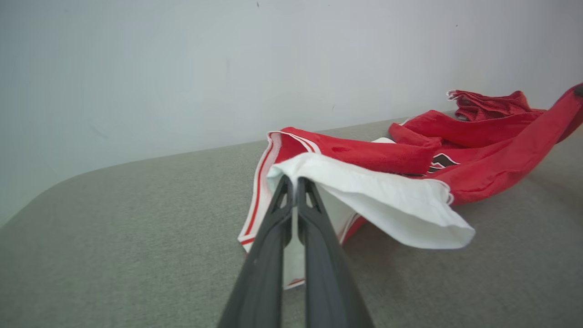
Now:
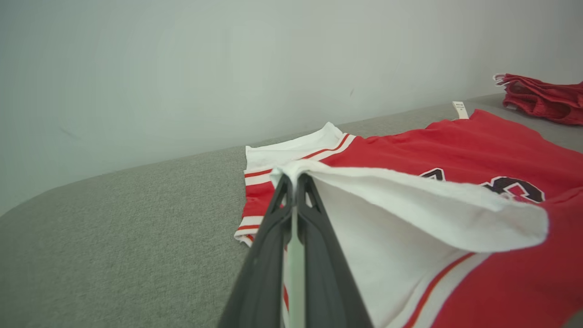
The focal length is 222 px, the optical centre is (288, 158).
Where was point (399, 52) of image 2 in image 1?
[374, 72]
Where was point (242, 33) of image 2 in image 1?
[241, 55]
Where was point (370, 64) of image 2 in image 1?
[348, 81]
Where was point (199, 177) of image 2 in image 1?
[198, 156]
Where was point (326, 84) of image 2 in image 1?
[310, 96]
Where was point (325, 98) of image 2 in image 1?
[310, 108]
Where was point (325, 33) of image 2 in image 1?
[308, 56]
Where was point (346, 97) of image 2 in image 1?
[328, 108]
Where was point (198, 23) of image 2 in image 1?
[208, 47]
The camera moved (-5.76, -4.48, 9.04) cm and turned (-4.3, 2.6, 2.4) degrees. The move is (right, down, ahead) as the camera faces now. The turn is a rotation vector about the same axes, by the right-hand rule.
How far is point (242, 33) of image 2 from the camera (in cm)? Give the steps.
Match in image 1: (241, 55)
Lens distortion: small
With the camera's turn undone = (241, 55) rotated by (4.3, -2.6, -2.4) degrees = (223, 35)
Parallax in x = 223 - 242 = -19 px
Pixels from centre = 223 - 288 = -65 px
Depth = (focal length · move right - pixels from centre · move ahead) / parallax = (222 · (-5.76) - (-65) · 9.04) / (-19) = (-1278.72 - (-587.6)) / (-19) = -691.12 / (-19) = 36.4 cm
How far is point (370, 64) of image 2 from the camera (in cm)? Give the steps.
Match in image 1: (348, 81)
Lens distortion: small
With the camera's turn undone = (348, 81) rotated by (4.3, -2.6, -2.4) degrees = (335, 60)
Parallax in x = 335 - 370 = -35 px
Pixels from centre = 335 - 288 = 47 px
Depth = (focal length · move right - pixels from centre · move ahead) / parallax = (222 · (-5.76) - 47 · 9.04) / (-35) = (-1278.72 - 424.88) / (-35) = -1703.6 / (-35) = 48.7 cm
